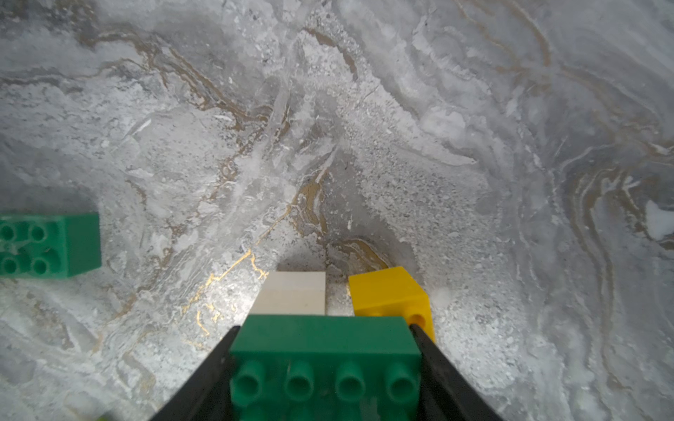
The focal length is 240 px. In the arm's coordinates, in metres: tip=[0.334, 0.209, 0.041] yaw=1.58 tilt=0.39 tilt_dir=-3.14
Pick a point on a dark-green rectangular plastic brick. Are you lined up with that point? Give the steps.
Dark-green rectangular plastic brick: at (321, 367)
Going straight down, the gripper lands at: (328, 301)
Error right in the picture: about -0.002 m
Error up in the picture: about 0.009 m, ignoring height (the point only appears below the landing spot because of the viewpoint)
Picture right, in the arm's axes = (cos(yaw), sin(yaw)) = (cos(1.58), sin(1.58)) = (-0.009, 1.000)
Picture up, in the arm's axes = (-sin(yaw), cos(yaw)) = (-1.000, -0.009)
Move = error right * picture right + error up * picture up = -0.002 * (-0.009, 1.000) + 0.009 * (-1.000, -0.009) = (-0.009, -0.002) m
Goal = tip + move = (0.334, 0.209) + (-0.009, -0.002) = (0.325, 0.207) m
Distance to move = sqrt((-0.009)^2 + (-0.002)^2) = 0.009 m
Lined up (within 0.02 m)? 0.009 < 0.02, so yes
